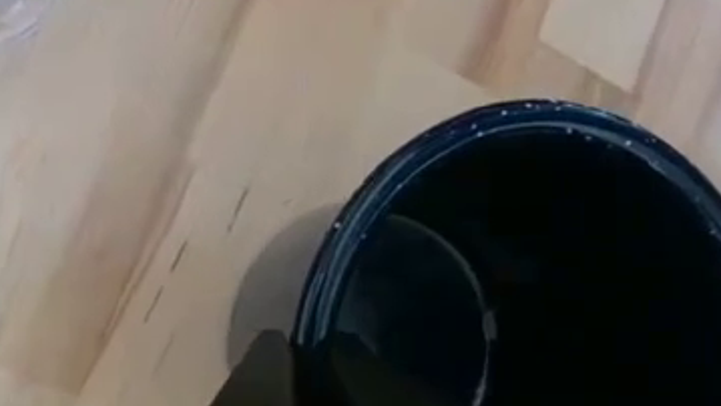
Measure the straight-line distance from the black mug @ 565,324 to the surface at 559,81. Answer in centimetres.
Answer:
Approx. 10.7 cm
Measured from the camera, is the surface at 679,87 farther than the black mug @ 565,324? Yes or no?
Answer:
Yes
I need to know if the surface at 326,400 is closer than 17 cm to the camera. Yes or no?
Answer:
Yes
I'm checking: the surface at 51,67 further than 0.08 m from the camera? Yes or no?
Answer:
Yes
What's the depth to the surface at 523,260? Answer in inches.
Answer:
Approx. 6.5 in
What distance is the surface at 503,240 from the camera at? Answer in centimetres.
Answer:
Approx. 16.4 cm
